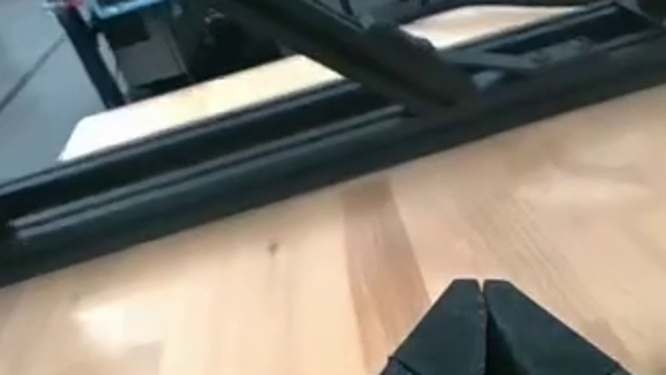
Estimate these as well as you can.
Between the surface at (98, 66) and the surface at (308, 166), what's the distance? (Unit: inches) About 88.2 inches, straight-line.
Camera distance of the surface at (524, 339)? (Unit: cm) It's 7.9 centimetres away.
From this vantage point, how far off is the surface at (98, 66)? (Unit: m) Depth: 2.360 metres.
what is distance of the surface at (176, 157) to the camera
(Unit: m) About 0.335 metres.
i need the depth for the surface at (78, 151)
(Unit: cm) It's about 40.8 centimetres away.
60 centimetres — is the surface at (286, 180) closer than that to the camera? yes
